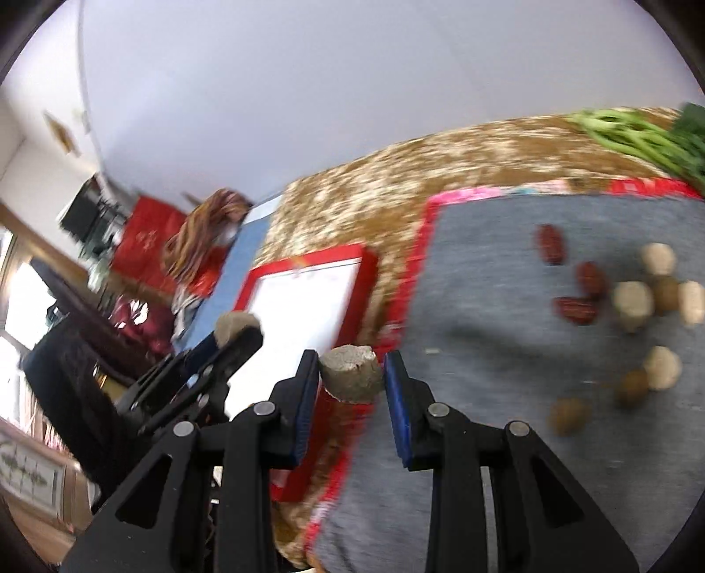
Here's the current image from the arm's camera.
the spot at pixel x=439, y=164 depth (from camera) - 10.7 in.
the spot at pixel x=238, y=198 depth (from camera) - 27.4 in.
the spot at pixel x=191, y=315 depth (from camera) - 28.2 in.
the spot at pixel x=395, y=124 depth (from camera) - 12.6 in.
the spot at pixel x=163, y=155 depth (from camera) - 23.4 in.
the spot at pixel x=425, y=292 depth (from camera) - 8.4 in.
